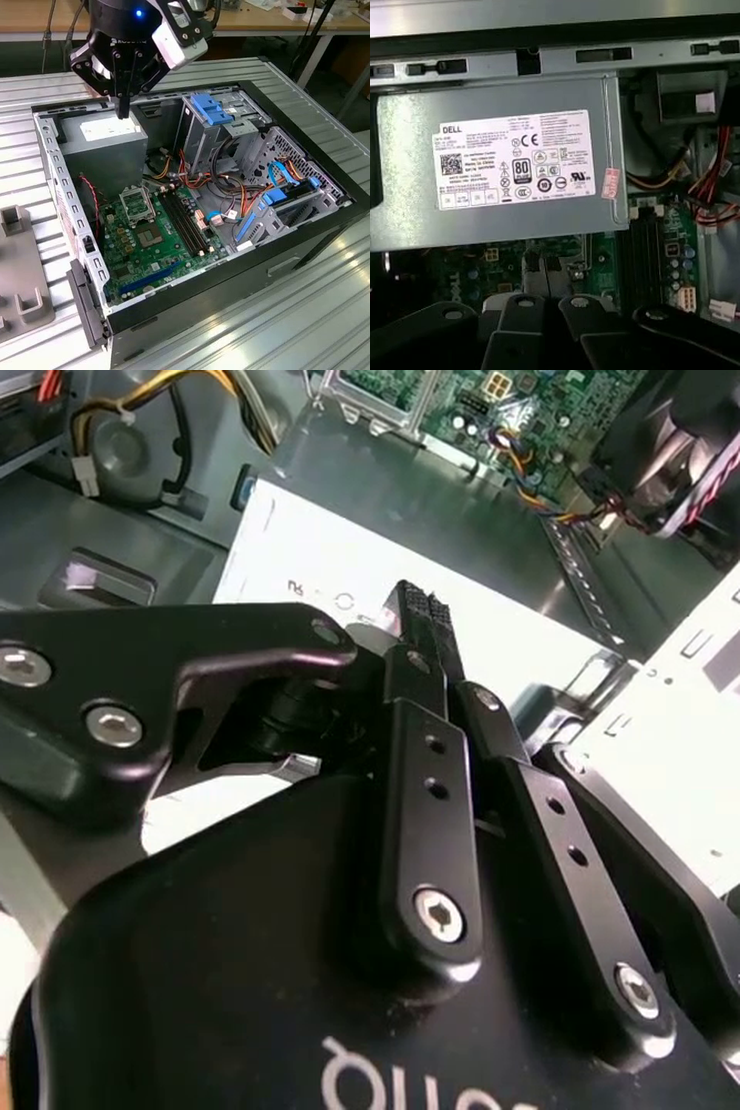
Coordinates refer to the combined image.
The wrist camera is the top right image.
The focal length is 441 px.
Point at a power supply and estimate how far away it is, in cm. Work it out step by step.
Position in the image: (493, 164)
Endpoints: (381, 172), (621, 150)
Size in the image = √((621 - 381)² + (172 - 150)²) = 241 px
Actual size ≈ 11.8 cm
Distance = focal length × actual size / size in the image = 441 × 11.8 / 241 = 21.6 cm
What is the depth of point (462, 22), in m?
0.369
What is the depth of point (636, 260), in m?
0.357
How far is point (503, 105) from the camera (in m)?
0.215
